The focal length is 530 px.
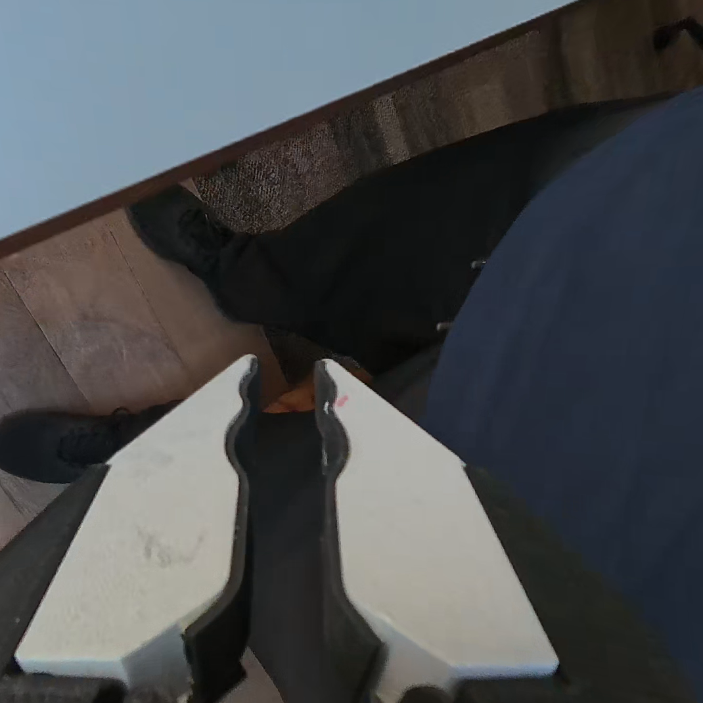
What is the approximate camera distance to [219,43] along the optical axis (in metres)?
0.12

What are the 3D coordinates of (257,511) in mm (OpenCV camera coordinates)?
(-60, 100, 308)

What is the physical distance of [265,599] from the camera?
0.28m

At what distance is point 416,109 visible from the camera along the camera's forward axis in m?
1.25

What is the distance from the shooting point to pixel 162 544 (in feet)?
0.24

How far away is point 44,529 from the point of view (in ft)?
0.24

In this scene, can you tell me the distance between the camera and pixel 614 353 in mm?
219

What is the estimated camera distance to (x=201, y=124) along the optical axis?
120 mm

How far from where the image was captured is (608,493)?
199 mm

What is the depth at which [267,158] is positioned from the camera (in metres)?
1.00

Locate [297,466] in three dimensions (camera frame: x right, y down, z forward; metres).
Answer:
(-0.036, 0.073, 0.314)
